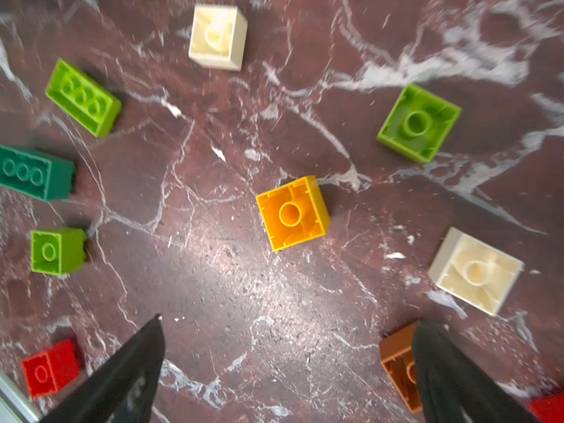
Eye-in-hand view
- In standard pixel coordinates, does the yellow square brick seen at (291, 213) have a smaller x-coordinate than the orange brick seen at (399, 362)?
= yes
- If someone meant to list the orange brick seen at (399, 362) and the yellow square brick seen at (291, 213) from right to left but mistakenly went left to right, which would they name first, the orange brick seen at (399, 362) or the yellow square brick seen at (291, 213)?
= the yellow square brick
